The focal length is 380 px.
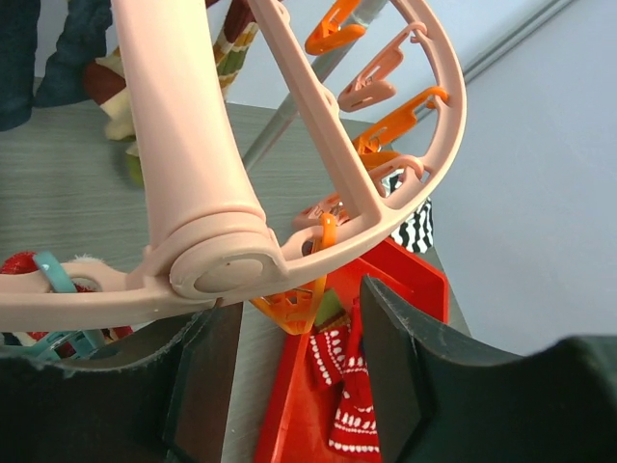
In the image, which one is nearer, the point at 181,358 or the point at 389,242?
the point at 181,358

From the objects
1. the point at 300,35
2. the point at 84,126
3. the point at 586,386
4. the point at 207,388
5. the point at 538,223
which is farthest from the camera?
the point at 538,223

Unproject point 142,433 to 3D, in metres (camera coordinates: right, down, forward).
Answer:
(-0.027, 0.032, 0.060)

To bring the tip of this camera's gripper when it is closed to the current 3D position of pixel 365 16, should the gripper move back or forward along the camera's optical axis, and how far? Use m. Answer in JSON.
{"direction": "forward", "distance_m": 0.188}

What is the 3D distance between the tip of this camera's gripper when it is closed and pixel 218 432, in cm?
6.4

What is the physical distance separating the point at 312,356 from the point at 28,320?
0.520m

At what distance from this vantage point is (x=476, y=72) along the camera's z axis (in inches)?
32.64

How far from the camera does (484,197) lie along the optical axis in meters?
0.853

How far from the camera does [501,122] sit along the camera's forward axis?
2.656ft

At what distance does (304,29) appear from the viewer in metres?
0.604

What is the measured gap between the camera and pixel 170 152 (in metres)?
0.105

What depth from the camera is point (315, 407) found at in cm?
55.5

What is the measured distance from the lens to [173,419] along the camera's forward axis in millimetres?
66

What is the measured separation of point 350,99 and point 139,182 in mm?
399

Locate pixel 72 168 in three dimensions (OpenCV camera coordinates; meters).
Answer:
(-0.315, -0.087, 0.499)

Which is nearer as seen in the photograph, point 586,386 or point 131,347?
point 586,386

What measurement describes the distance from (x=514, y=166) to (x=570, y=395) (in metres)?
0.881

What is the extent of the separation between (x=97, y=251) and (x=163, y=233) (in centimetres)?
44.2

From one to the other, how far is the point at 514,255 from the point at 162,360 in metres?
0.884

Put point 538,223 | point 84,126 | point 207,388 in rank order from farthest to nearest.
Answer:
point 538,223 > point 84,126 > point 207,388

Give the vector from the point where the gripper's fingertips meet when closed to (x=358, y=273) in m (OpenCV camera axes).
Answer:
(0.096, 0.057, 0.571)

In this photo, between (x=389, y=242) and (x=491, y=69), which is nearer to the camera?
(x=389, y=242)

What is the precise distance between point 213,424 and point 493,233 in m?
0.869

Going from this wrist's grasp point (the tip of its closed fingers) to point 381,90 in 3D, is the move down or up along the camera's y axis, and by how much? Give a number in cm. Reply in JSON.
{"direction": "up", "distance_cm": 10.4}

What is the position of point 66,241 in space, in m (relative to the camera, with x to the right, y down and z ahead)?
(-0.298, 0.010, 0.459)

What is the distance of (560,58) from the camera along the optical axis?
71.6cm

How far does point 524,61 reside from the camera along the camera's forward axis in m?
0.763
